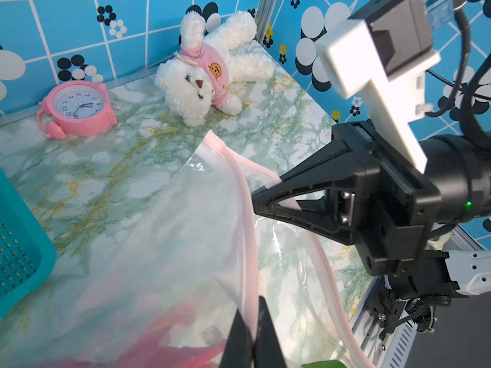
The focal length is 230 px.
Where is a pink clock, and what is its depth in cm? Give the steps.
Position in the image: (78, 105)
Edges: (67, 81), (80, 136)
Size in the image = sqrt((80 - 67)**2 + (136 - 81)**2) = 57 px
True size ~ 10.8 cm
Depth = focal length * true size / size in the image = 230 * 10.8 / 57 = 43.6 cm
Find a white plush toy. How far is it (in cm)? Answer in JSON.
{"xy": [194, 76], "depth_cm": 49.2}
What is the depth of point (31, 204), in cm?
39.2
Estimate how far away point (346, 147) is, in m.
0.169
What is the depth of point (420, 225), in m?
0.128
